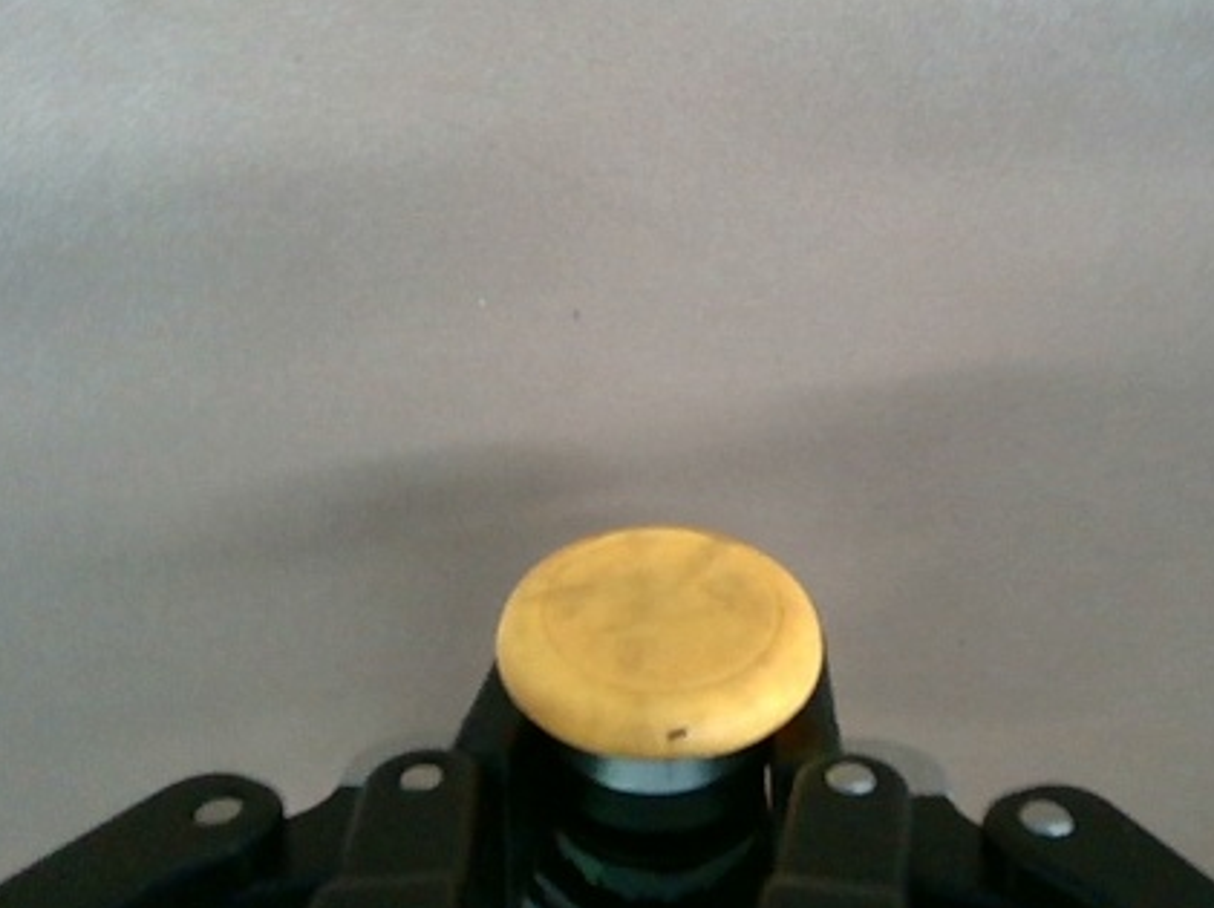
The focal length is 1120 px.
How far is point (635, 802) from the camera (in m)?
0.13
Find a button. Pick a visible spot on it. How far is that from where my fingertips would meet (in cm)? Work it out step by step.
Where the fingertips would meet: at (662, 737), depth ~ 16.4 cm
Button: at (658, 641), depth ~ 12.8 cm
Ahead = object depth - fingertip depth = 12.8 - 16.4 = -3.6 cm
Right of the fingertips ~ 0.2 cm
Down from the fingertips ~ -2.5 cm
Straight-line distance = sqrt(ahead**2 + right**2 + down**2) = sqrt((-3.6)**2 + 0.2**2 + (-2.5)**2) = 4.4 cm
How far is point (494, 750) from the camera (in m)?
0.13
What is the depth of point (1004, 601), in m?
0.24
